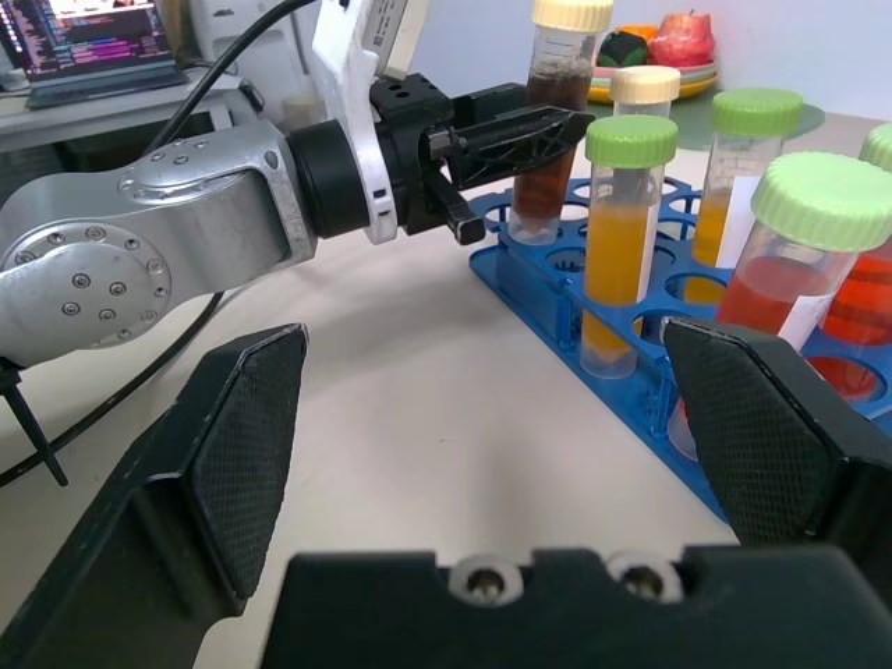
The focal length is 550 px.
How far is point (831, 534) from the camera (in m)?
0.063
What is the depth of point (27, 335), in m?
0.190
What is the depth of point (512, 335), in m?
0.301
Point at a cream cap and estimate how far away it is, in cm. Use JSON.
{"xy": [646, 84], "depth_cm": 26.5}
